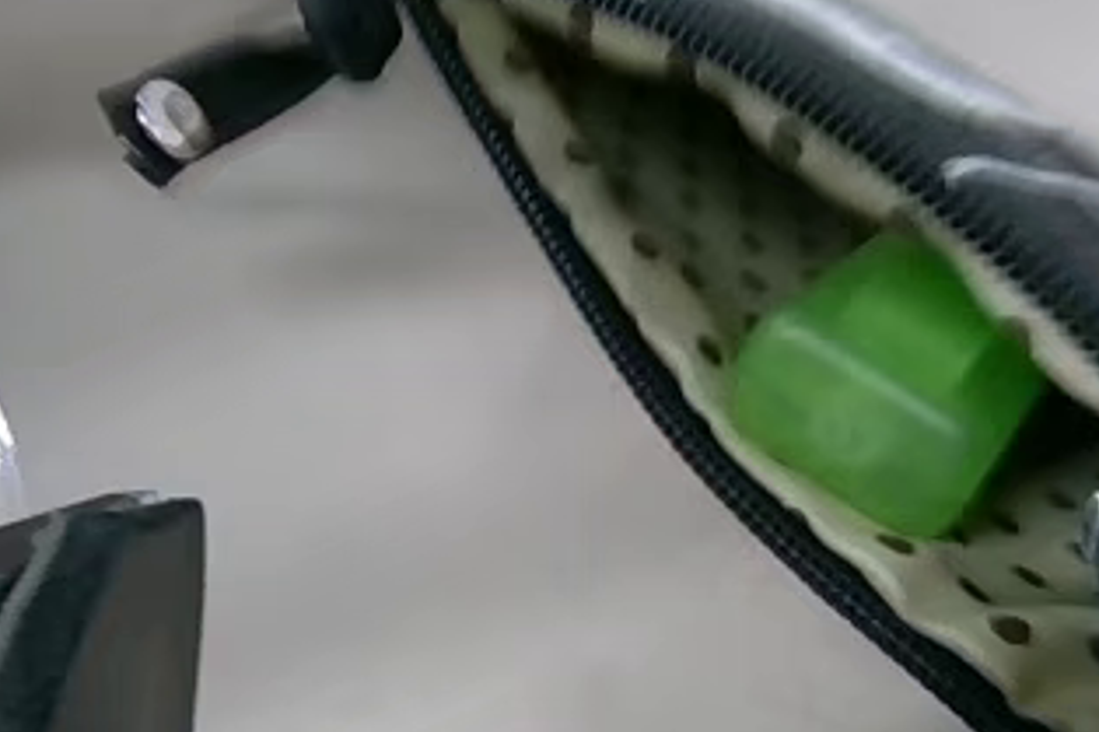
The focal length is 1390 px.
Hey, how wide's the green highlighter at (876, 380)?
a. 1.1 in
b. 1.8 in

a

